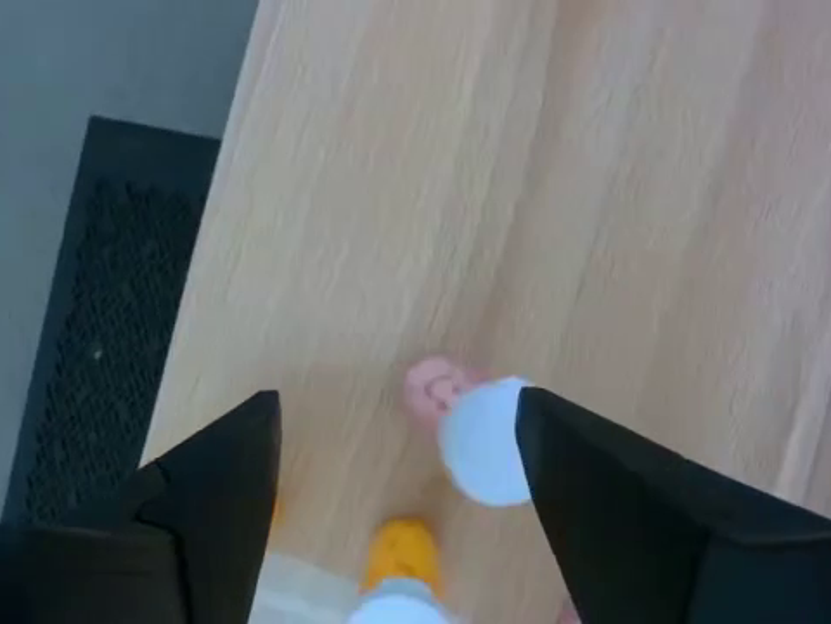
vertical offset, wrist-cam image, gripper line to the orange bottle at 399,559
Answer in centimetres. A rough figure will do. down 6
Going 2cm along the direction the fingers point: short of the orange bottle at 399,559 still? Yes
